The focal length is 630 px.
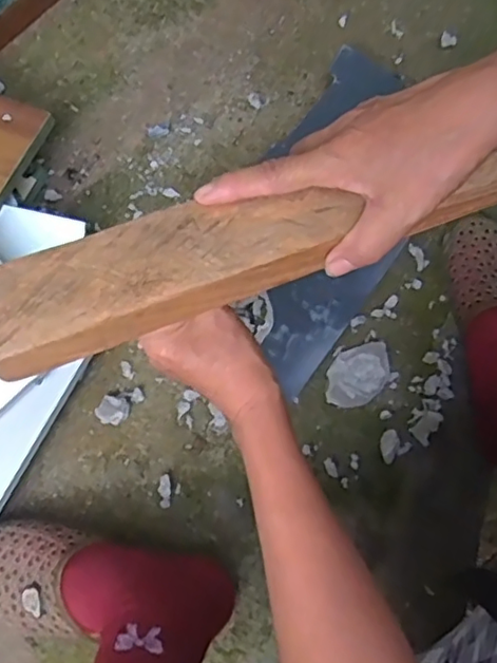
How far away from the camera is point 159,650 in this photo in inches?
17.87

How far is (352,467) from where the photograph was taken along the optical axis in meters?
0.597

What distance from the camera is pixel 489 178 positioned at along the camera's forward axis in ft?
1.061

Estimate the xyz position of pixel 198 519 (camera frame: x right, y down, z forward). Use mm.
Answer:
(-43, 164, 591)

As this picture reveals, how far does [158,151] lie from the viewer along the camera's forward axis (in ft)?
2.116

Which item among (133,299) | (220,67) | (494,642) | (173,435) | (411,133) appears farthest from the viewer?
(220,67)

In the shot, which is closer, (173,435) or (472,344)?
(472,344)

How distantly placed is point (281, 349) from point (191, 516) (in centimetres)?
16.7

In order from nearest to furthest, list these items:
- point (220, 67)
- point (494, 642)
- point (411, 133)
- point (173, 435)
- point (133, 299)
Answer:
point (411, 133), point (133, 299), point (494, 642), point (173, 435), point (220, 67)

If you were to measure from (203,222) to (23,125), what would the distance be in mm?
332

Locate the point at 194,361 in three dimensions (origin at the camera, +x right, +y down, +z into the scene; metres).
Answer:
(-0.034, 0.018, 0.413)

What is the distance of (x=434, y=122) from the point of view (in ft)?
0.925

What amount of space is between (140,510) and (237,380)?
0.232 m

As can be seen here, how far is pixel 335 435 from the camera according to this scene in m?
0.603

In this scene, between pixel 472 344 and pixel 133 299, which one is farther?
pixel 472 344

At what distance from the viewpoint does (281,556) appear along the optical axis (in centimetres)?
36.0

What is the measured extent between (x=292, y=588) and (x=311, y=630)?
0.071 ft

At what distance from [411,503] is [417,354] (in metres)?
0.135

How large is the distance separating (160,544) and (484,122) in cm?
45.1

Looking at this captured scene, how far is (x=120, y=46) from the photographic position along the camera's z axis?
2.195ft

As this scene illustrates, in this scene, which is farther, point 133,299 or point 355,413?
point 355,413

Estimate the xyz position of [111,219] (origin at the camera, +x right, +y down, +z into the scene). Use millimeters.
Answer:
(-139, -114, 632)

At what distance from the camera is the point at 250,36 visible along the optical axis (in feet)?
2.213
